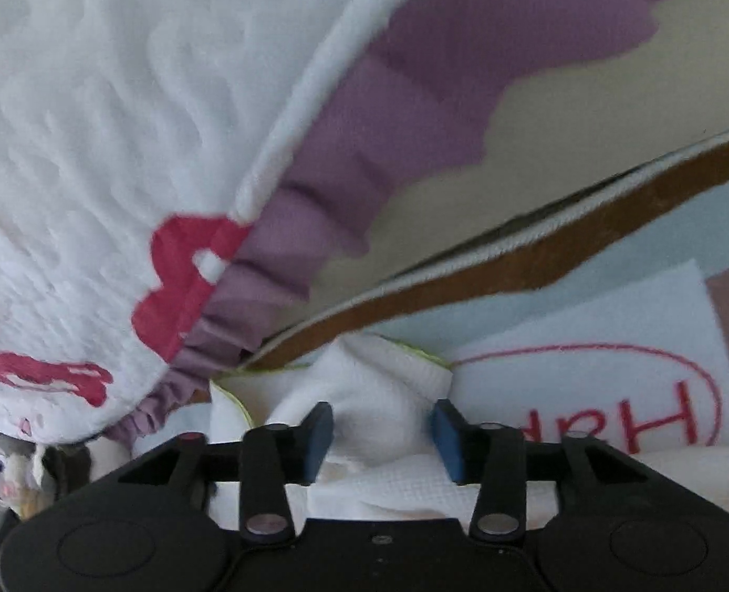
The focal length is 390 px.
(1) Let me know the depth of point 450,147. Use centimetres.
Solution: 11.5 cm
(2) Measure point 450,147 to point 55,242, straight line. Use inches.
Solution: 7.1 in
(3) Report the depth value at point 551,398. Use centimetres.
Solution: 13.7 cm
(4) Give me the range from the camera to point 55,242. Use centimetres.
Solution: 14.5 cm
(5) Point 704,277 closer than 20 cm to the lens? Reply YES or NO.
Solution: YES
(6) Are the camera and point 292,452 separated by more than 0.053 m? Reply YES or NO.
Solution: YES
